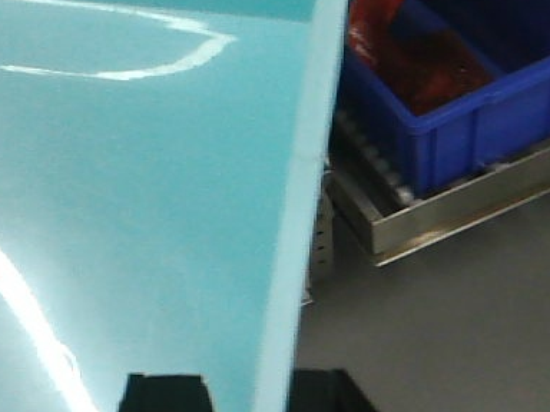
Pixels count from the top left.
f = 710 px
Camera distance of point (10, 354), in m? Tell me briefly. Its depth is about 0.19 meters.
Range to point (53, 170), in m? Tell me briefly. 0.21 meters or so.
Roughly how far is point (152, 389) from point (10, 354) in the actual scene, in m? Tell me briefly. Somewhere around 0.11 meters.
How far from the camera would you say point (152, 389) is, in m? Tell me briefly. 0.10 meters or so.
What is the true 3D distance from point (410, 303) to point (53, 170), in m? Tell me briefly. 0.93 meters or so.
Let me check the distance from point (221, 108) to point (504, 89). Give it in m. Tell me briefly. Around 1.02 meters, point to point.
